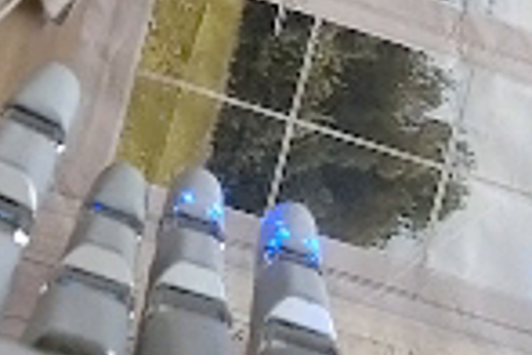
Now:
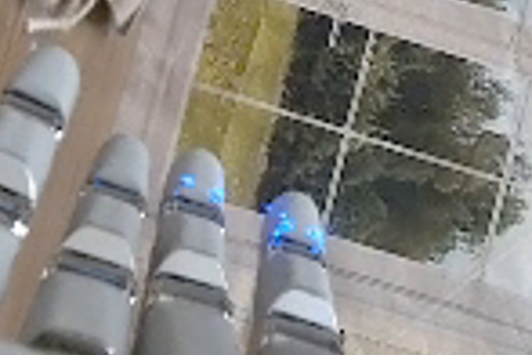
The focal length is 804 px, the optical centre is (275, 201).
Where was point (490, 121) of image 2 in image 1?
[433, 109]
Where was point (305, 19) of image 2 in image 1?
[249, 7]
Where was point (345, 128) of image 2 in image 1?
[290, 116]
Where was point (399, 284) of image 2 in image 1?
[343, 269]
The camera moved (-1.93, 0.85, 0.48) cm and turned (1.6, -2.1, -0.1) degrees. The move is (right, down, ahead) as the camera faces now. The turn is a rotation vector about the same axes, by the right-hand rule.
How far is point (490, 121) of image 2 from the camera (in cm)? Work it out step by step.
Same point in image 1: (433, 109)
Lens distortion: small, but non-square pixels can throw off triangulation
Depth ≈ 63.7 cm
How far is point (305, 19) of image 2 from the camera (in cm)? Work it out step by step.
Same point in image 1: (249, 7)
Lens distortion: small, but non-square pixels can throw off triangulation
Depth ≈ 63.1 cm
